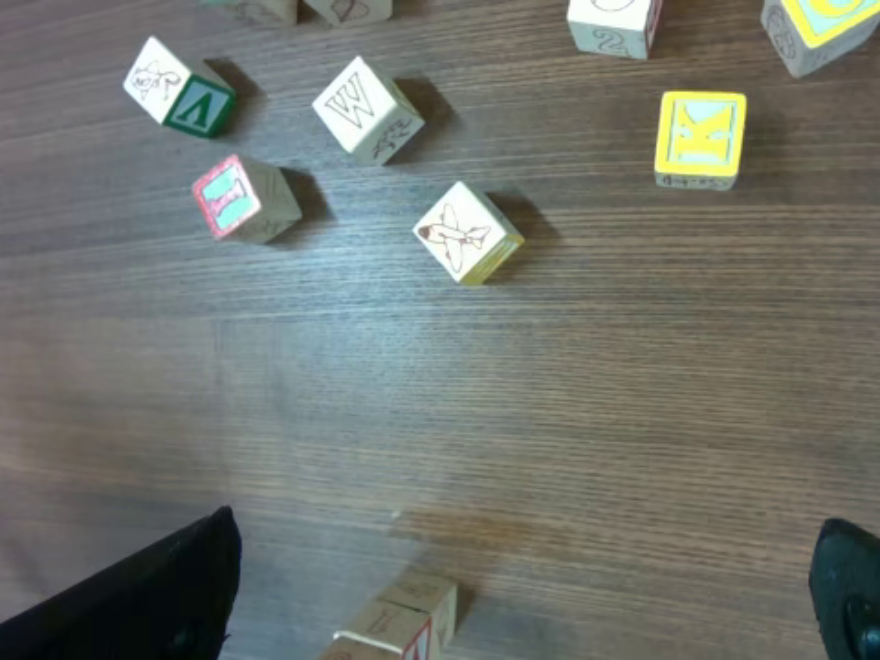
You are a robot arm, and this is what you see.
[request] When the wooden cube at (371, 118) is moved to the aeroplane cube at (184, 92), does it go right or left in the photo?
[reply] left
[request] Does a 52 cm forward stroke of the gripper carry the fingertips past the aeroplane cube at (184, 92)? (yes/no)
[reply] yes
